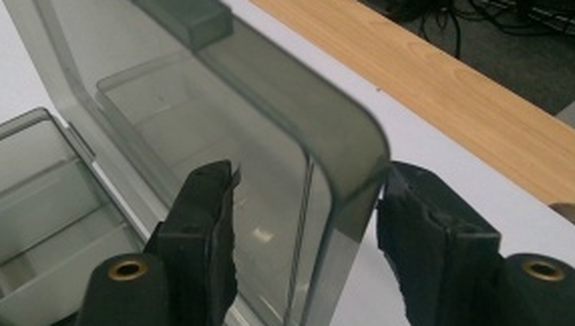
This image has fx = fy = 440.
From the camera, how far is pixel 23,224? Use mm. 213 mm
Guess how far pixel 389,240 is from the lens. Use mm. 93 mm
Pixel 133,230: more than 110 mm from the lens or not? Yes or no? Yes
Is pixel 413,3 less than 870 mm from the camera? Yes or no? No
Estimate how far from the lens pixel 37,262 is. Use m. 0.222 m
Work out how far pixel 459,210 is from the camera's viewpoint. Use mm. 78 mm
